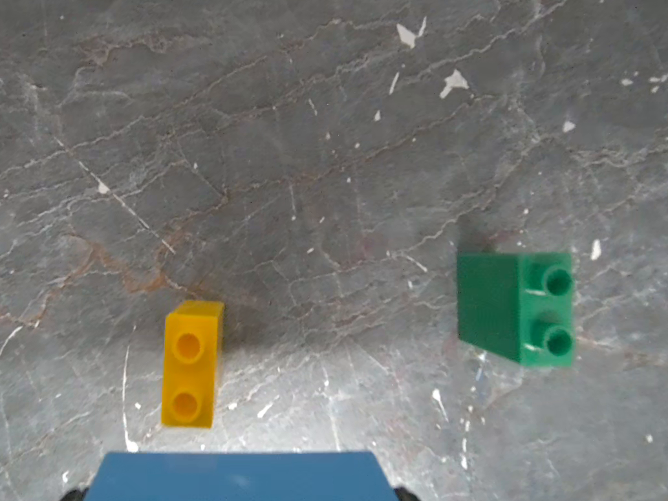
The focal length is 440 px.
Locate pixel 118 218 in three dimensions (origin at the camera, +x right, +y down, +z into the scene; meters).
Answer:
(-0.081, -0.011, 0.152)

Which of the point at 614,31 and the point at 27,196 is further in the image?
the point at 614,31

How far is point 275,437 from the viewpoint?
164mm

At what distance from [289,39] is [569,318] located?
0.418ft

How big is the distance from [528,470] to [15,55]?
244 millimetres

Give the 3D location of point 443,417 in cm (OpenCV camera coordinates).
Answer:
(4.0, 6.0, 17.7)

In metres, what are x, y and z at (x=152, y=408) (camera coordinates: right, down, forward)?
(-0.069, 0.056, 0.154)

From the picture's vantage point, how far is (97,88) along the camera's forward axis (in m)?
0.15

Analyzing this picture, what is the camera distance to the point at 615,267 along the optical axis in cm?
19.0

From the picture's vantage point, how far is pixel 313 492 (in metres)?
0.09

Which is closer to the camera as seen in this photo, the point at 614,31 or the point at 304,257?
the point at 304,257

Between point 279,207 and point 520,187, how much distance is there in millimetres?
92

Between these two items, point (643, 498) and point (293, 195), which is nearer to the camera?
point (293, 195)

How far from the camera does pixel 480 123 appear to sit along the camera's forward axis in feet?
0.59

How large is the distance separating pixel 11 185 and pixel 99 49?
2.29 inches

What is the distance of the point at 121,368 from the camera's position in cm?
15.2

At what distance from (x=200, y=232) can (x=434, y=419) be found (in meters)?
0.11

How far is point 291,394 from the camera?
165mm

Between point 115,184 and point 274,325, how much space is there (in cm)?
7.8

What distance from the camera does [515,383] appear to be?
0.18 meters

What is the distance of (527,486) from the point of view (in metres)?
0.18
